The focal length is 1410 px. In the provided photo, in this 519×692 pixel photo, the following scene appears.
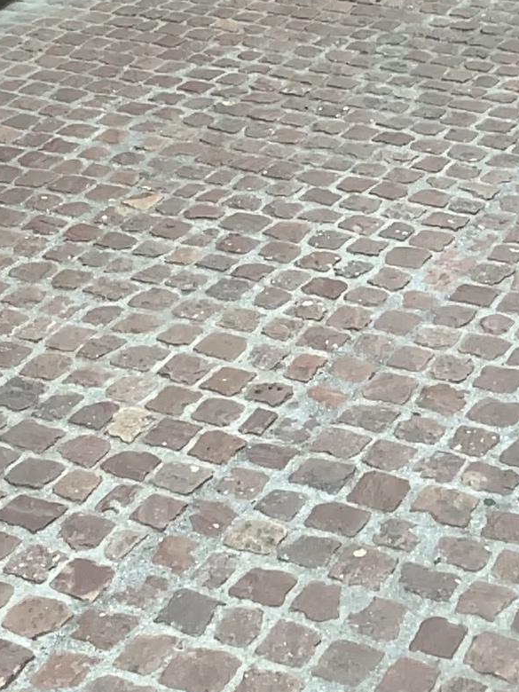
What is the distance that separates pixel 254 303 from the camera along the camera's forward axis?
10.6 ft

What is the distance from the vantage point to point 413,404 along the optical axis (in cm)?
282

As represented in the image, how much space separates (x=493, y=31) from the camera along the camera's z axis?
470 cm

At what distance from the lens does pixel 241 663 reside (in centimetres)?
223

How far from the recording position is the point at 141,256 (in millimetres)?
3447

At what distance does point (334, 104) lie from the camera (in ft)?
13.9

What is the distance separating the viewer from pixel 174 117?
4196 millimetres

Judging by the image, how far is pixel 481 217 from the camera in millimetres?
3521

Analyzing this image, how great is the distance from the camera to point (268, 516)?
8.38 feet

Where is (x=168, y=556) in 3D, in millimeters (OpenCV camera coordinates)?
(-157, 365, 2484)
